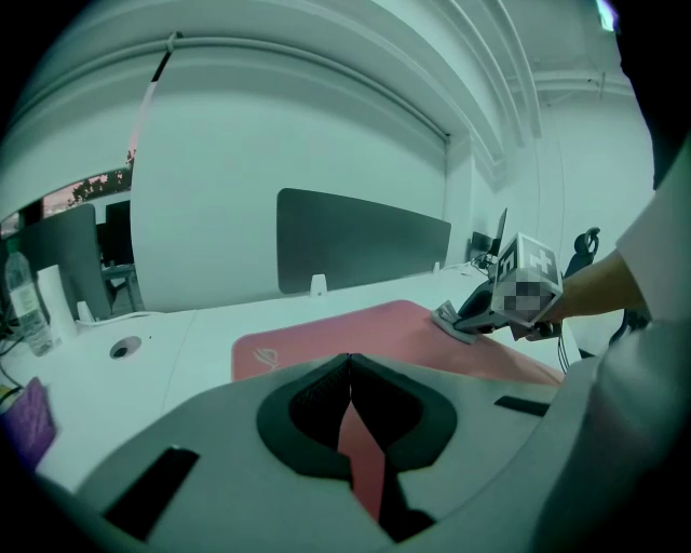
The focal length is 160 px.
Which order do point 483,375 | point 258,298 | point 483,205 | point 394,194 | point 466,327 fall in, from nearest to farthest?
point 483,375
point 466,327
point 258,298
point 394,194
point 483,205

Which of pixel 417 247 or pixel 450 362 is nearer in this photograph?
pixel 450 362

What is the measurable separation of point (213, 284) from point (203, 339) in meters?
0.38

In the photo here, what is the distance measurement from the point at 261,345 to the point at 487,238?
1678 millimetres

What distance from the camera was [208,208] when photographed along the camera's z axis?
1.370 ft

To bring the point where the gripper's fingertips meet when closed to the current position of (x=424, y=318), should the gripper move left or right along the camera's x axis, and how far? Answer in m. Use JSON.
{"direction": "right", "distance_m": 0.158}

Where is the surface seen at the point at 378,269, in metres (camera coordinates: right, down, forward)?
(0.098, -0.018, 0.515)

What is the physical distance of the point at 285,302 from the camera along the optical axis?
0.36m

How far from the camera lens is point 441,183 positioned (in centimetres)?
104.0

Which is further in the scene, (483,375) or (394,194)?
(394,194)

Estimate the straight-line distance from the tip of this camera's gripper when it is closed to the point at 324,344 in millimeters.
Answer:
144

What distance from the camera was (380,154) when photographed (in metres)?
0.71

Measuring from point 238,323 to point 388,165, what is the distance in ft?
3.03

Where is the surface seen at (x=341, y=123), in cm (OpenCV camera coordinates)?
(-2.6, -66.4, 56.3)

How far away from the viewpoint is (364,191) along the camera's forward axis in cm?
71.9

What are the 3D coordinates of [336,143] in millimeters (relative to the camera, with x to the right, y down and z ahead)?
(-49, -561, 582)

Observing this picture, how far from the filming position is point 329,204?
36.3 cm

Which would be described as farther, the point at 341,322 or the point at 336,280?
the point at 336,280

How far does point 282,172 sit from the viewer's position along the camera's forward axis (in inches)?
20.21

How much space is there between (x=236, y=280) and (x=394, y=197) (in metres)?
0.85

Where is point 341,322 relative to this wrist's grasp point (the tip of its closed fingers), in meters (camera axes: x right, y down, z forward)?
(-0.019, 0.036, 0.190)

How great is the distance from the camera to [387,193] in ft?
2.61

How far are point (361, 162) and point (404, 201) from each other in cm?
35.1

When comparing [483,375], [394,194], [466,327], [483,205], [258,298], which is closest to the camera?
[483,375]

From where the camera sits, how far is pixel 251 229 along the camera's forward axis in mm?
511

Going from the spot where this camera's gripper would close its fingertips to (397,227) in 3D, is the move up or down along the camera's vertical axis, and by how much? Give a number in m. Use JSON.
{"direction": "up", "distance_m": 0.210}

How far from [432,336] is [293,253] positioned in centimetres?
32.8
